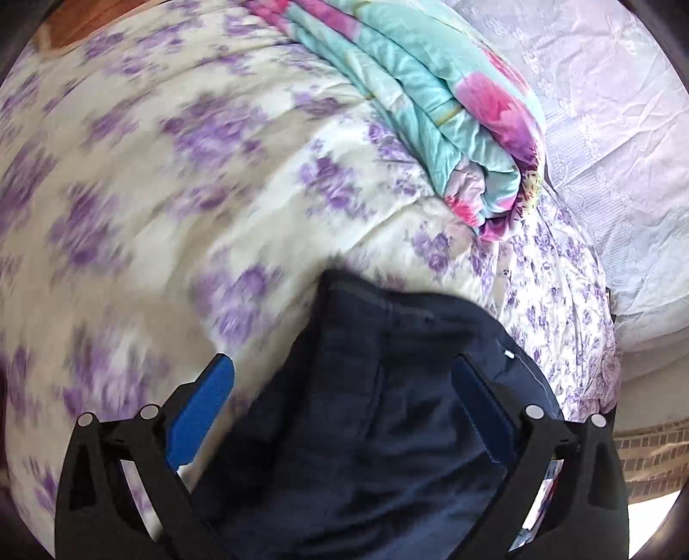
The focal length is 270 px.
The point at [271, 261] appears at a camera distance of 137 mm.
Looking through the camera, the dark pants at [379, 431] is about 123 mm away.
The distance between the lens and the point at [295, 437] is 109 mm.
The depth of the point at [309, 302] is 148 mm.
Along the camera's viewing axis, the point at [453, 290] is 208 mm out.
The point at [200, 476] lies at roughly 93 mm from the camera.
